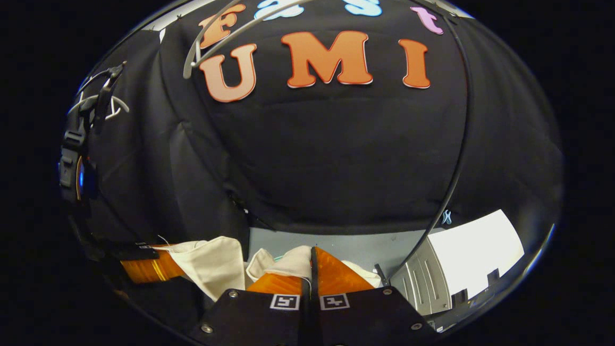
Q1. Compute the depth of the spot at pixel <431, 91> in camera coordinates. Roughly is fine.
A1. Around 549 mm.

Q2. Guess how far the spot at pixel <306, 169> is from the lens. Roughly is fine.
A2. Around 892 mm.

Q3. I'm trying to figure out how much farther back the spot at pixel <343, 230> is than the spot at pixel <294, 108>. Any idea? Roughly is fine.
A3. Around 431 mm.

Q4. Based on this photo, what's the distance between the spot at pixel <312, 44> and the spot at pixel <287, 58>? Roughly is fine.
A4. Around 127 mm.

